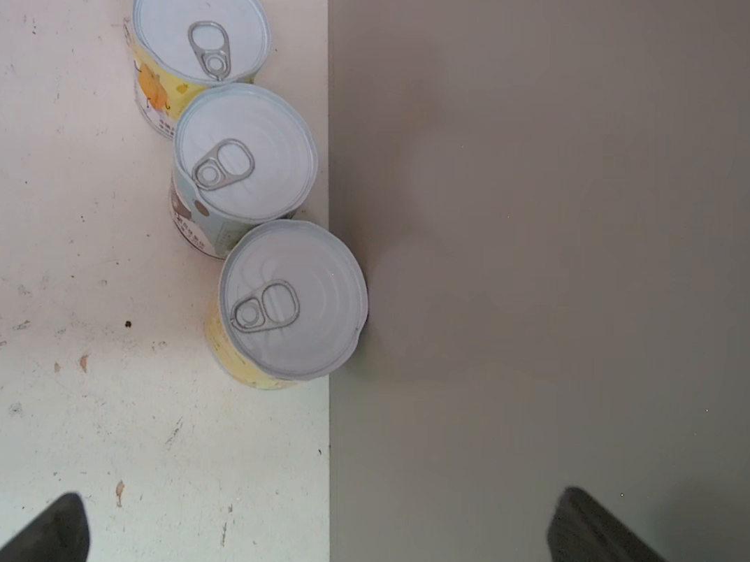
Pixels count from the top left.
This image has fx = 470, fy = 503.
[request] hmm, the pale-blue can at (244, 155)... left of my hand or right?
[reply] Left
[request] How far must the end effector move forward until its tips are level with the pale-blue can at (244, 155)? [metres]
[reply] 0.178 metres
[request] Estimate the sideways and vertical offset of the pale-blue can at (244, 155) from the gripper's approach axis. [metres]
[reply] 0.034 metres left and 0.022 metres up
